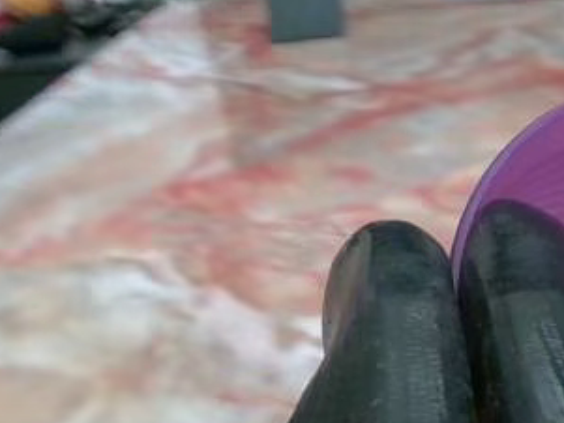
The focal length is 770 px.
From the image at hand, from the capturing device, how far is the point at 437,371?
0.066 m

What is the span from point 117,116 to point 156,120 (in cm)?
3.6

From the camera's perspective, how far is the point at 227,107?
1.749 feet

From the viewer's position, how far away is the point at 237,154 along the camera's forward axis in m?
0.454

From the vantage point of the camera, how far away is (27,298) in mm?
342

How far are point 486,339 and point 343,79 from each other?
495mm

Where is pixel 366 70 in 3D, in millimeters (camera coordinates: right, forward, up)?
(65, 571, 108)

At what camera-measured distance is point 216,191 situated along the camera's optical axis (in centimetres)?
41.2

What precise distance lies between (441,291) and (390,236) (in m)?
0.016

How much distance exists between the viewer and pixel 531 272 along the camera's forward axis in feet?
0.258

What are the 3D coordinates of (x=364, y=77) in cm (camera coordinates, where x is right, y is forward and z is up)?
(6.1, 55.3, 9.9)

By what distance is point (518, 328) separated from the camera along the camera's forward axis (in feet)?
0.229

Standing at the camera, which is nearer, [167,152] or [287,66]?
[167,152]

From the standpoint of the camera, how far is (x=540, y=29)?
0.613 metres

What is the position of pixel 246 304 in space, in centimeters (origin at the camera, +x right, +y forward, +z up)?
(-1.4, 31.1, -3.7)

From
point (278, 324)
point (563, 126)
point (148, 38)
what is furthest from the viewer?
point (148, 38)

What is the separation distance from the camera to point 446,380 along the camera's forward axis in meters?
0.066

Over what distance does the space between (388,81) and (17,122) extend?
0.865 ft

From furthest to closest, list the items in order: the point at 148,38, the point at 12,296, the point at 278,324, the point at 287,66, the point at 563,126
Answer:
1. the point at 148,38
2. the point at 287,66
3. the point at 12,296
4. the point at 278,324
5. the point at 563,126

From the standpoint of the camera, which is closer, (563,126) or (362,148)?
(563,126)

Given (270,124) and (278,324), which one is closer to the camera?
(278,324)

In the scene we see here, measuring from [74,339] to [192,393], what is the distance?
2.60 inches
